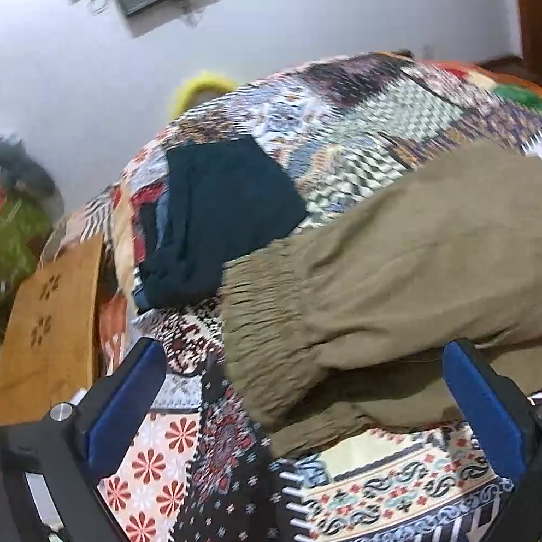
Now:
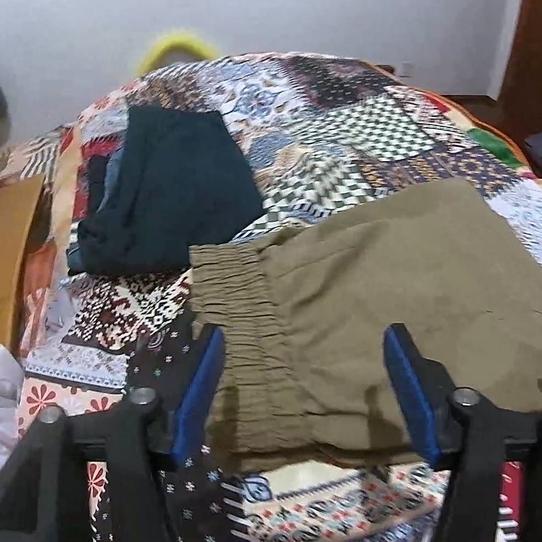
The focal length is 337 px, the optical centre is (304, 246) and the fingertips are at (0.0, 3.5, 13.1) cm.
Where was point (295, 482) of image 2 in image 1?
[351, 460]
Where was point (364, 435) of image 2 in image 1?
[416, 405]
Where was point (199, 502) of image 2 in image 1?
[261, 494]
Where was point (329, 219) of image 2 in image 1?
[361, 205]
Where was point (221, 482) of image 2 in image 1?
[281, 471]
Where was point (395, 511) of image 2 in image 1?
[457, 481]
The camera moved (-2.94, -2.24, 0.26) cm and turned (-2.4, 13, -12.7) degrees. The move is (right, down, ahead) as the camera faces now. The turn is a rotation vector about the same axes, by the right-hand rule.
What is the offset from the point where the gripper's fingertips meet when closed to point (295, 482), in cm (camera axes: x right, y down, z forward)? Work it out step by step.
Match in image 1: (351, 460)
Lens distortion: large, but it mostly cancels out here
Corrected for the turn = (351, 460) rotated by (2.4, -13, 12.7) degrees = (229, 439)
Parallax in x = 229 − 295 = -66 px
Pixels from centre = 229 − 304 = -75 px
Depth = (focal length × move right − pixels from centre × move ahead) / parallax = (337 × (-2.94) − (-75) × 0.26) / (-66) = (-990.78 − (-19.5)) / (-66) = -971.28 / (-66) = 14.7 cm
Right of the camera ≈ -0.4 cm
Down from the camera ≈ 12.6 cm
From the fingertips = (right, down, depth) − fingertips = (-0.4, 12.6, 14.7) − (0.0, 3.5, 13.1) = (-0.4, 9.1, 1.6) cm
Between the fingers? no
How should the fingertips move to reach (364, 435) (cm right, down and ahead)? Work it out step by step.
Match in image 1: (416, 405)
Lens distortion: large, but it mostly cancels out here
Corrected for the turn = (416, 405) rotated by (2.4, -13, 12.7) degrees = (302, 394)
Parallax in x = 302 − 364 = -62 px
Pixels from centre = 302 − 304 = -2 px
Depth = (focal length × move right − pixels from centre × move ahead) / parallax = (337 × (-2.94) − (-2) × 0.26) / (-62) = (-990.78 − (-0.52)) / (-62) = -990.26 / (-62) = 16.0 cm
Right of the camera ≈ 3.3 cm
Down from the camera ≈ 10.3 cm
From the fingertips = (right, down, depth) − fingertips = (3.3, 10.3, 16.0) − (0.0, 3.5, 13.1) = (3.3, 6.8, 2.9) cm
Between the fingers? no
